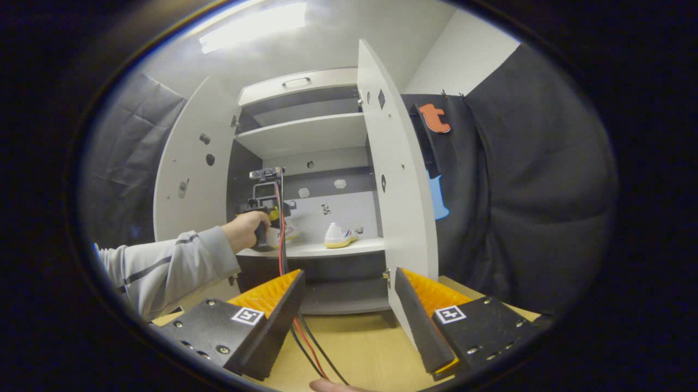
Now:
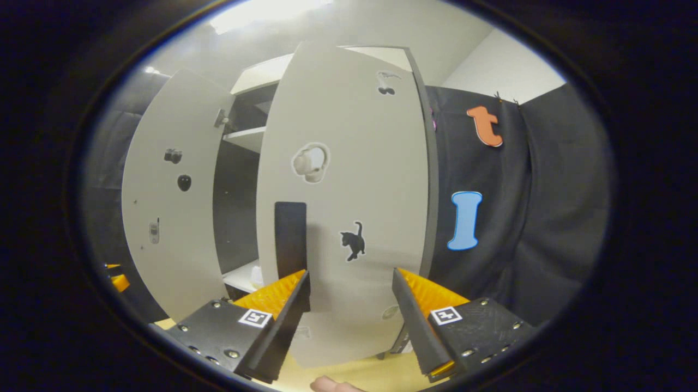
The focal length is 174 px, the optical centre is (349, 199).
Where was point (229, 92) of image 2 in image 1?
[237, 103]
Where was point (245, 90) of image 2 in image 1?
[250, 103]
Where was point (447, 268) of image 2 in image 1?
hidden
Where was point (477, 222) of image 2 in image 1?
[444, 195]
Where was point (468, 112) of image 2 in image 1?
[418, 110]
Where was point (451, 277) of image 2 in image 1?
hidden
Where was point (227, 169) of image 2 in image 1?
[236, 161]
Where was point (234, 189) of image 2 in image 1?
[240, 177]
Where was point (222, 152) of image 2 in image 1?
[234, 147]
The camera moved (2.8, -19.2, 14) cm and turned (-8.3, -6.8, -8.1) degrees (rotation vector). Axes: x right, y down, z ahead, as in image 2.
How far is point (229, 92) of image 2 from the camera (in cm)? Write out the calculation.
Match in image 1: (237, 103)
Lens distortion: too large to triangulate
Estimated depth ≈ 30.9 cm
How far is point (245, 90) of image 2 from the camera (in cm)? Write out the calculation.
Match in image 1: (250, 103)
Lens distortion: too large to triangulate
Estimated depth ≈ 33.3 cm
